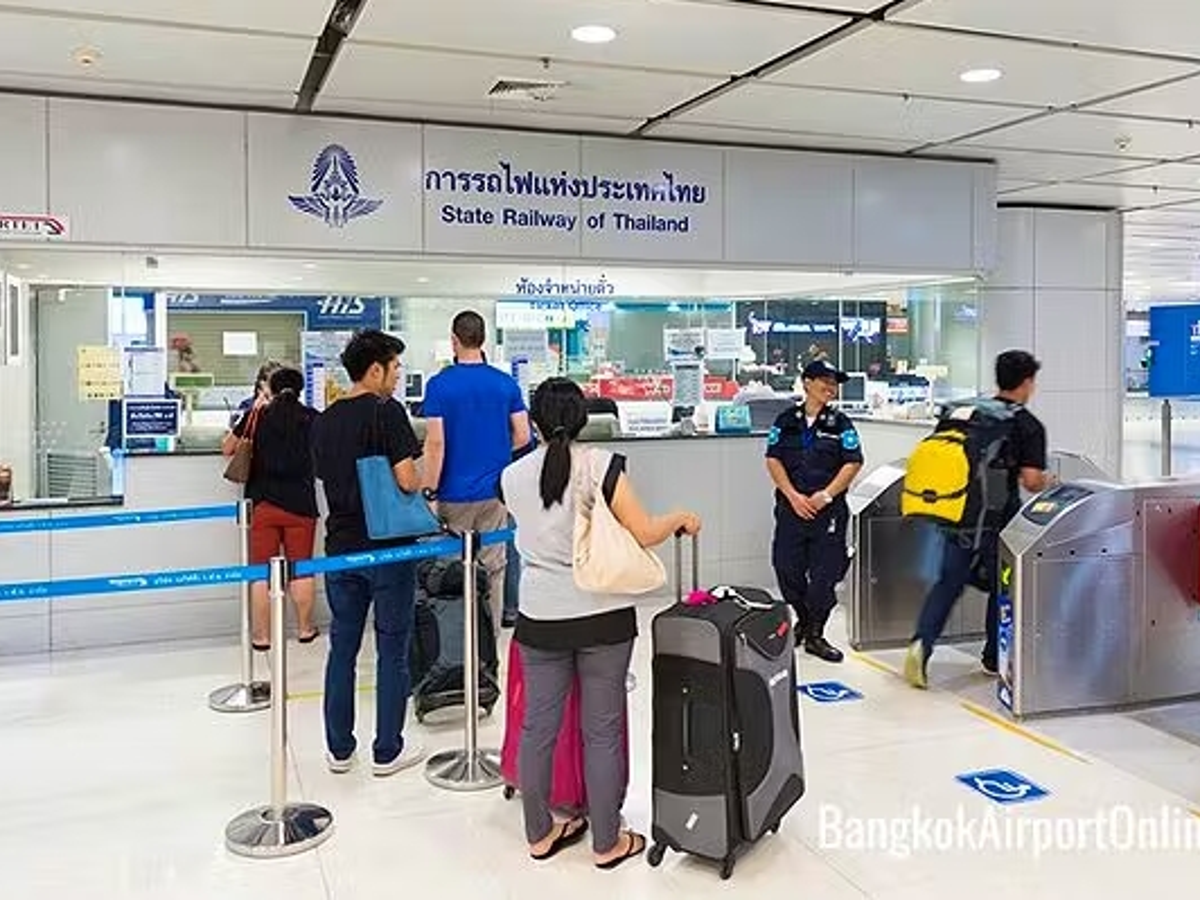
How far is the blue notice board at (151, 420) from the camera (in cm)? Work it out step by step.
Edge pixels: (122, 417), (180, 417)
True span ≈ 30.0 cm
Span in pixels = 180 − 122 = 58 px
Focal length ≈ 1210 px
Distance from the camera = focal length × true span / span in pixels = 1210 × 30.0 / 58 = 625.9 cm
